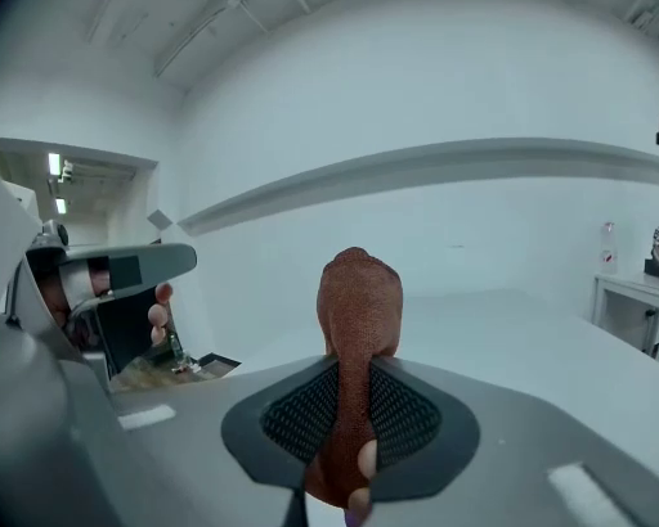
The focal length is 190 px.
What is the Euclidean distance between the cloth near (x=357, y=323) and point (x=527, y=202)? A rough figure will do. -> 44 inches
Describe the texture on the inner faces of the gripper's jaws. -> They have a dark, mesh-like grid pattern.
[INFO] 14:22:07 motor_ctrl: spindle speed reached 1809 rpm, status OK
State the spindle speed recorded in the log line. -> 1809 rpm
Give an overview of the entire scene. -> A wide-angle view shows a gripper pinching a reddish-brown item, with fingers visible just below it. Behind it are a white surface and plain white walls, with a doorway-like opening on the left and a small white table holding a clear bottle on the right. Another device and a hand's fingers appear on the left side.
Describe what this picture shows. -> A gripper with two dark jaws holds a reddish-brown, textured item in front of a white surface in a pale room.
